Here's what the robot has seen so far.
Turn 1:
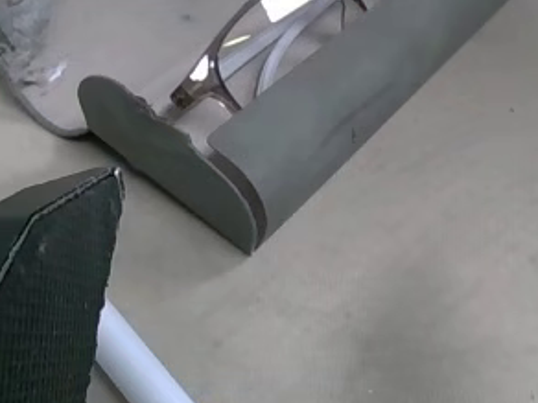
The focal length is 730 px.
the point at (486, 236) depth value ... 18.1 centimetres.
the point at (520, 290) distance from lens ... 17.0 centimetres.
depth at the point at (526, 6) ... 24.6 centimetres.
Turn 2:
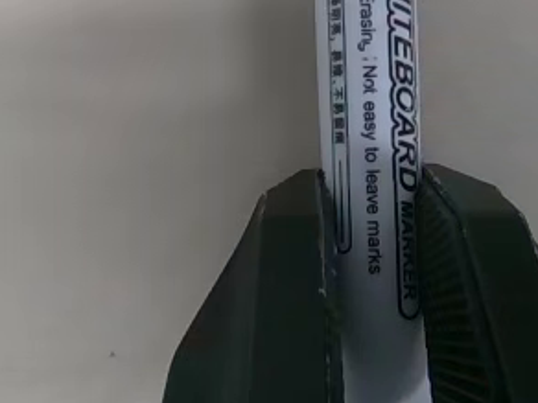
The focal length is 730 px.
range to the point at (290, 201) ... 8.5 centimetres.
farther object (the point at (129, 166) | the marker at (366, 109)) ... The point at (129, 166).
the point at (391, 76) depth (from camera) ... 9.1 centimetres.
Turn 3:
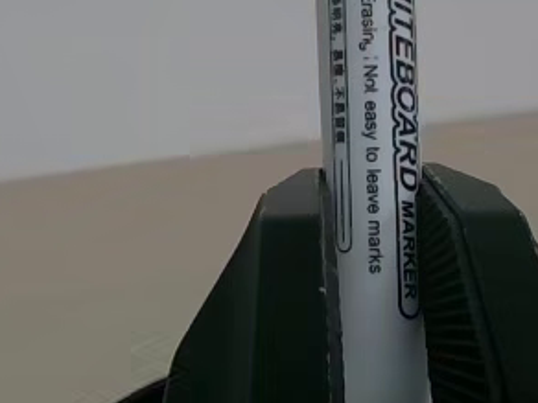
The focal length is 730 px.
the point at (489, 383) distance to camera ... 6.1 centimetres.
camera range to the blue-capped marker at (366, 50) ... 9.0 centimetres.
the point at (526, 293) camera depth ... 6.7 centimetres.
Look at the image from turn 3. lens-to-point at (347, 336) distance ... 9.2 centimetres.
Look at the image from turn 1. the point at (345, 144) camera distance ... 18.9 centimetres.
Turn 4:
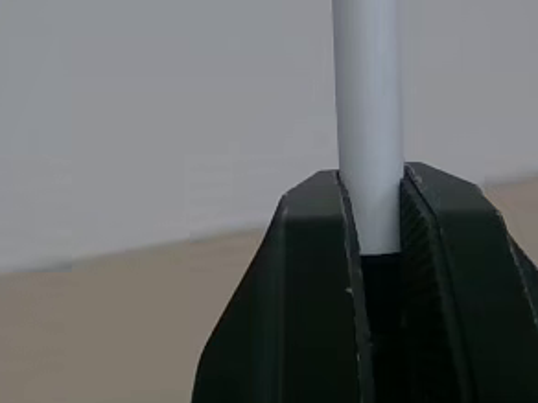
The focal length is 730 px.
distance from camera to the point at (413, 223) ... 8.1 centimetres.
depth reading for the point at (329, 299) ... 6.8 centimetres.
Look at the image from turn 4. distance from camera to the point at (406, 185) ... 8.7 centimetres.
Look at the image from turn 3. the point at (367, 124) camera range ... 9.1 centimetres.
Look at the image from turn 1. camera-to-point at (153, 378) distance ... 15.1 centimetres.
